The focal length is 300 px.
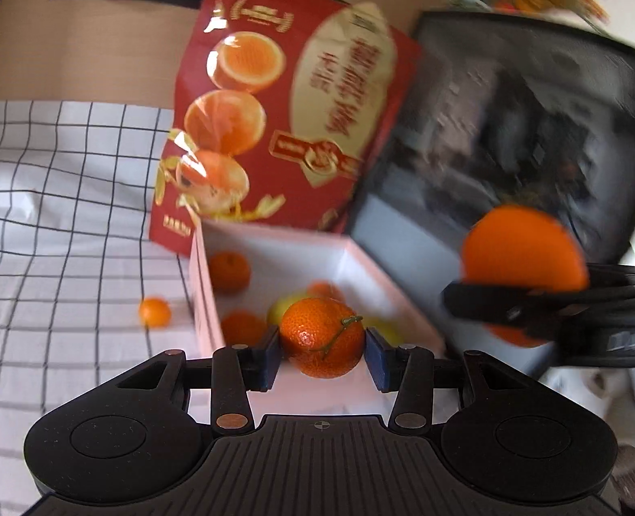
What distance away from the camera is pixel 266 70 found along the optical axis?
0.871 feet

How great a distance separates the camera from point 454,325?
302 millimetres

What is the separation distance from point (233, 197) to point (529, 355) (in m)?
0.346

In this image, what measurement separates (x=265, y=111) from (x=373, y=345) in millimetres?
261

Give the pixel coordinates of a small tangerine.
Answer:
(322, 337)

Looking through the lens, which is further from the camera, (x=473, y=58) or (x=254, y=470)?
(x=473, y=58)

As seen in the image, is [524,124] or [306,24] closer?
[306,24]

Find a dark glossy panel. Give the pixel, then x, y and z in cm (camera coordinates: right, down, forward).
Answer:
(543, 134), at (29.6, -16.3, 29.0)

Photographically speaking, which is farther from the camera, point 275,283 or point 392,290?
point 275,283

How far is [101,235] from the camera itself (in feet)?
0.967

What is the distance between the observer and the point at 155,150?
33.6 centimetres

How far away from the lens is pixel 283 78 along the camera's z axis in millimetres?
274

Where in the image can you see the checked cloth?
[57,195]

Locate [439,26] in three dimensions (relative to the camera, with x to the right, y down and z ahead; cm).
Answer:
(16.4, -31.3, 29.5)

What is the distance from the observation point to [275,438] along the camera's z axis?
0.055m

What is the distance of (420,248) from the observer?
1.142ft

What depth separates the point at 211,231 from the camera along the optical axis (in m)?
0.307

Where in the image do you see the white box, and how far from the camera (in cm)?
(352,256), 38.4 cm

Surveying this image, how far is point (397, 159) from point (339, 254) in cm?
18.1

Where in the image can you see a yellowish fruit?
(282,309)

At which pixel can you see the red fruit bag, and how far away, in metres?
[280,114], 0.290 metres

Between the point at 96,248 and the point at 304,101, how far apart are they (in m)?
0.293

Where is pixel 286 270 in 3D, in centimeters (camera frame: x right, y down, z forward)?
(-3.8, 1.5, 37.3)
